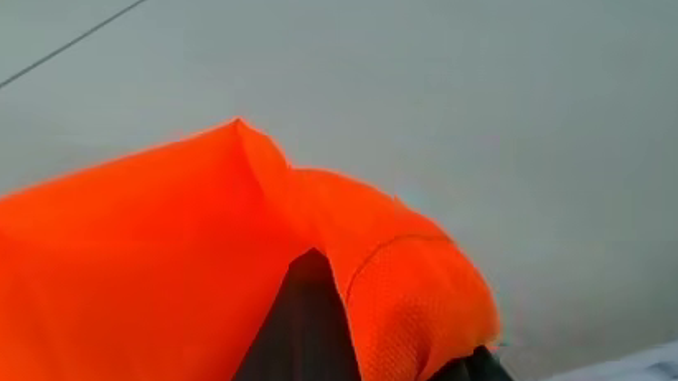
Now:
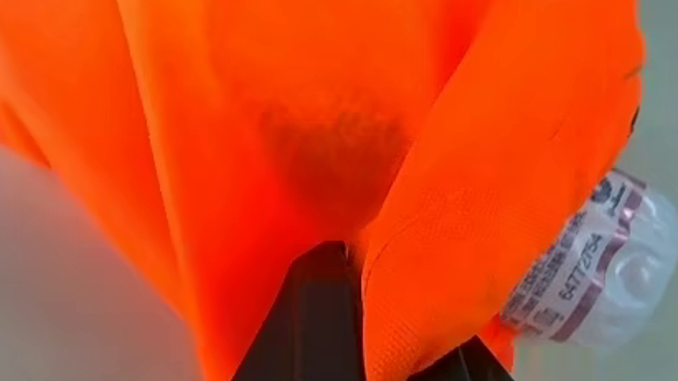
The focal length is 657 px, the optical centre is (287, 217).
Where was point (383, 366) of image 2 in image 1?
moved
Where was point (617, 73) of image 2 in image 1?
moved
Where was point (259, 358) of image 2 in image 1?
on the gripper
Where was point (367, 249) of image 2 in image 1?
moved
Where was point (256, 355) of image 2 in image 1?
on the gripper
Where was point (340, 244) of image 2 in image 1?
on the gripper
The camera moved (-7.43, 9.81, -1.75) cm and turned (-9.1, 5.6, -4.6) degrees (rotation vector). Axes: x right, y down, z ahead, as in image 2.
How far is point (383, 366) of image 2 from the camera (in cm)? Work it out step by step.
In image 1: it moved, so can't triangulate
Depth by eye ≈ 6.3 cm
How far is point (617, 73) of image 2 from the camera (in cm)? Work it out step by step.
In image 1: it moved, so can't triangulate
Depth by eye ≈ 9.3 cm
